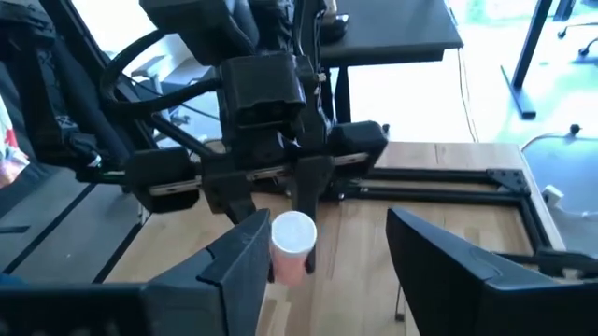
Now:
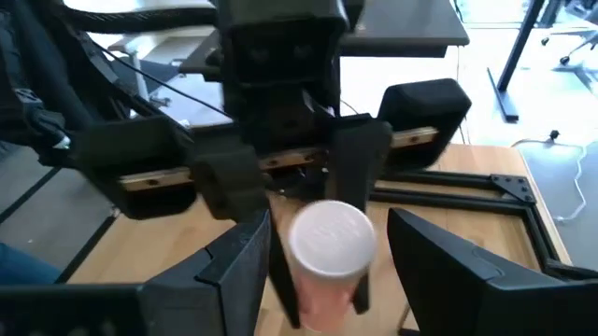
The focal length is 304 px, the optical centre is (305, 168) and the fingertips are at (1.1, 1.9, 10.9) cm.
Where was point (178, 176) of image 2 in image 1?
[190, 186]
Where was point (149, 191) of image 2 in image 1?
[167, 195]
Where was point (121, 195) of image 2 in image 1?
[148, 199]
